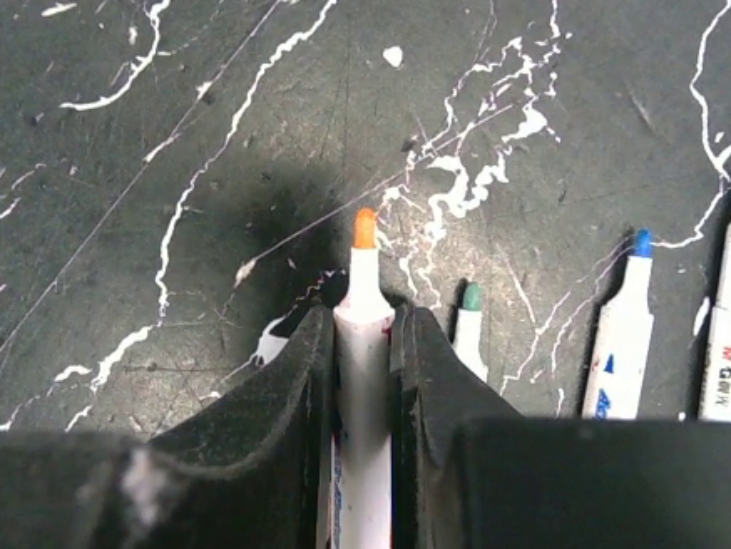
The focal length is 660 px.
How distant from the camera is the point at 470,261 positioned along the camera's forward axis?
6.25 inches

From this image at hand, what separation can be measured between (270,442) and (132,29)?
11.2cm

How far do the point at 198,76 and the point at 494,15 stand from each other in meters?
0.071

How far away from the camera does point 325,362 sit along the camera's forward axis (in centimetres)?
10.9

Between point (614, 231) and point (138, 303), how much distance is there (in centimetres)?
11.6

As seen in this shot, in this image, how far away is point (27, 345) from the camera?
0.153 metres

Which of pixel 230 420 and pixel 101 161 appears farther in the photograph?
pixel 101 161

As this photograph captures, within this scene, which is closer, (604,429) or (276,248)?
(604,429)

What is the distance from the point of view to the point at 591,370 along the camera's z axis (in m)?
0.161

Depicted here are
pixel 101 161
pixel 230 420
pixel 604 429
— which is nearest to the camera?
pixel 604 429

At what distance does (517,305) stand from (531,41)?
0.211ft

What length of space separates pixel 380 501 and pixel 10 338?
0.296 ft

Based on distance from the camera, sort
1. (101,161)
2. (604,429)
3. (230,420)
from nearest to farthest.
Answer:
1. (604,429)
2. (230,420)
3. (101,161)

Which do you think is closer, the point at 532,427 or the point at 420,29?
the point at 532,427

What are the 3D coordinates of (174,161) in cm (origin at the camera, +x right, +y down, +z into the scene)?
(-4.3, -2.6, 15.1)

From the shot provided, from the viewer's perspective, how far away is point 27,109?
147 mm

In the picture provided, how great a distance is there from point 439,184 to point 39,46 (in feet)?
0.310

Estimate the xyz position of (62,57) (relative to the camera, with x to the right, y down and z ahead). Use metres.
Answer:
(-0.067, -0.048, 0.147)

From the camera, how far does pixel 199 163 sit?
0.151 m

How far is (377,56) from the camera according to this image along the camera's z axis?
15.2cm

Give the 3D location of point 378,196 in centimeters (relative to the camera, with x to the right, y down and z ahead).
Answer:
(0.3, -1.8, 15.5)

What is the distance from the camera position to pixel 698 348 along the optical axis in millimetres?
166

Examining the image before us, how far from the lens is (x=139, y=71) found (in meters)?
0.148
